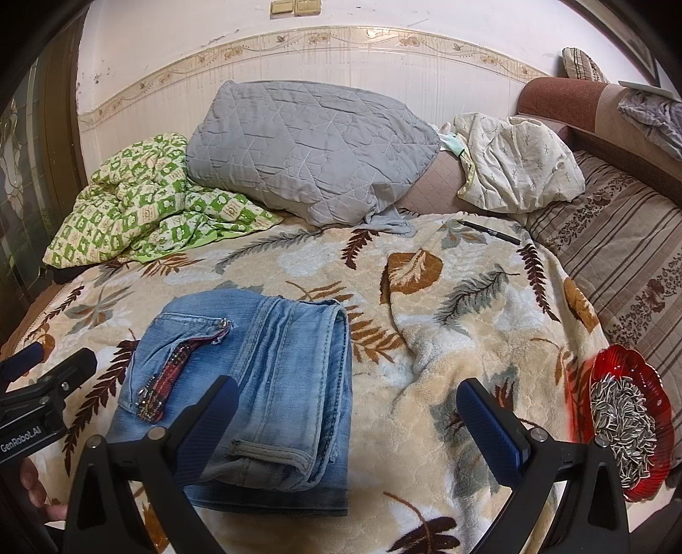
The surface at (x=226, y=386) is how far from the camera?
0.092 m
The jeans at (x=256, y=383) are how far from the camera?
0.188 m
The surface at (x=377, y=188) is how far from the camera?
0.473 m
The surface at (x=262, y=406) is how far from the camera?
0.176 m
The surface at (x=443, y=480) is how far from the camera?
0.165 m
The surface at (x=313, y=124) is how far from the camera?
0.467 m
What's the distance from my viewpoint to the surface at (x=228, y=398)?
0.092 m
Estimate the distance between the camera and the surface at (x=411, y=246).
0.464 m
